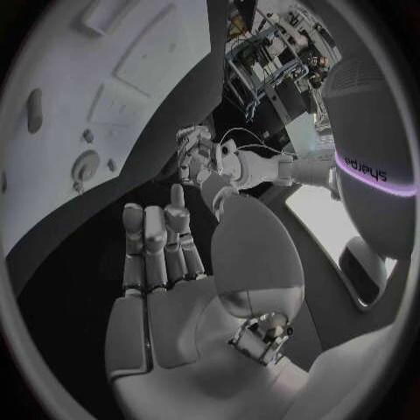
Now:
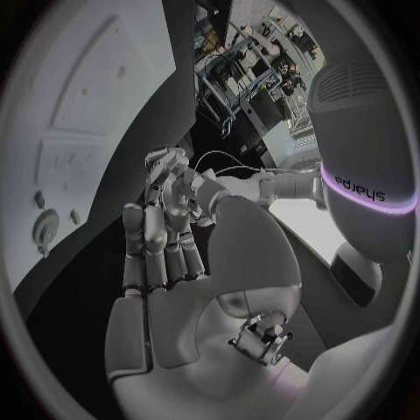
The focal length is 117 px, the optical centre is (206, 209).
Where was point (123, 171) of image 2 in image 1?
[155, 136]
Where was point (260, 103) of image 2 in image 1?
[285, 91]
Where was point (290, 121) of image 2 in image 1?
[315, 115]
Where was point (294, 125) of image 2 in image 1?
[319, 120]
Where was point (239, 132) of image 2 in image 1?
[262, 117]
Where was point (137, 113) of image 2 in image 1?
[176, 85]
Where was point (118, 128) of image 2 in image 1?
[160, 94]
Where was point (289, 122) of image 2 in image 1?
[314, 116]
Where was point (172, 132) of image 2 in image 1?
[200, 108]
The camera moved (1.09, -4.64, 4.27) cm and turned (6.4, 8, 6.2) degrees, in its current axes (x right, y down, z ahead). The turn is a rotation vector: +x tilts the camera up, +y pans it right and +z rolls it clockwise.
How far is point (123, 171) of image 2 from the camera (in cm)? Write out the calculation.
In image 1: (155, 136)
Lens distortion: too large to triangulate
Depth by eye ≈ 29.4 cm
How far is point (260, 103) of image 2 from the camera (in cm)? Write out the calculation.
In image 1: (285, 91)
Lens distortion: too large to triangulate
Depth by eye ≈ 90.2 cm
